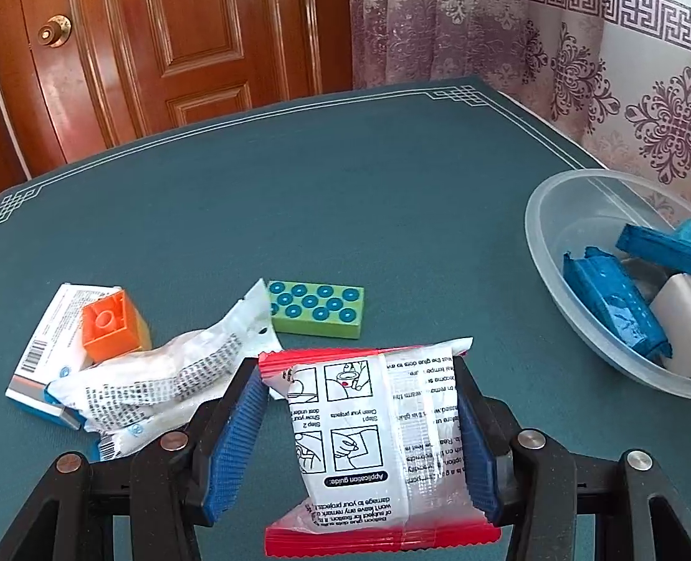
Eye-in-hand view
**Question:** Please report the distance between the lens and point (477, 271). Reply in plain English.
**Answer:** From the viewpoint of this photo, point (477, 271) is 256 millimeters away.

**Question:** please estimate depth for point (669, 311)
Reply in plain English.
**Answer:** The camera's distance to point (669, 311) comes out to 177 millimeters.

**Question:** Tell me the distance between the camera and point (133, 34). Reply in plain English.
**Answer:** The distance from the camera to point (133, 34) is 589 millimeters.

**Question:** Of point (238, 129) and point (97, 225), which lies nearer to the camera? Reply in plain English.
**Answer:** Between point (238, 129) and point (97, 225), the one closer to the camera is point (97, 225).

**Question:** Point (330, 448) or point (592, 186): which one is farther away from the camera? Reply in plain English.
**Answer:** In this photo, of point (330, 448) and point (592, 186), the more distant one is point (592, 186).

